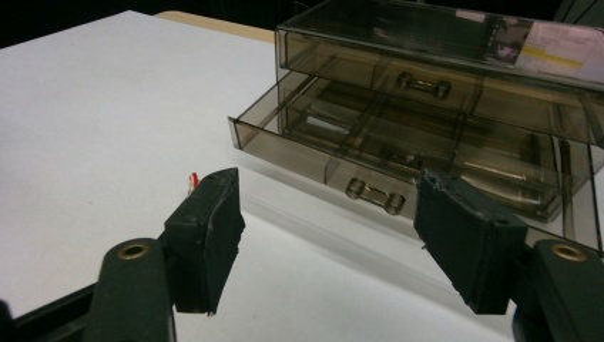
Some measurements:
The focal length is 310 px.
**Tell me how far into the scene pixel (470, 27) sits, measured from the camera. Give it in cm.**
around 27.1 cm

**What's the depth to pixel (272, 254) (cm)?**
around 21.0 cm

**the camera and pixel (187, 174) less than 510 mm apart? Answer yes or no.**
yes

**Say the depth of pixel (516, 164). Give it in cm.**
around 20.5 cm

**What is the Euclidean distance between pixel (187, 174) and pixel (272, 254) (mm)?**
around 109 mm

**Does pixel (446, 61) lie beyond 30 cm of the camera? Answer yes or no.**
no

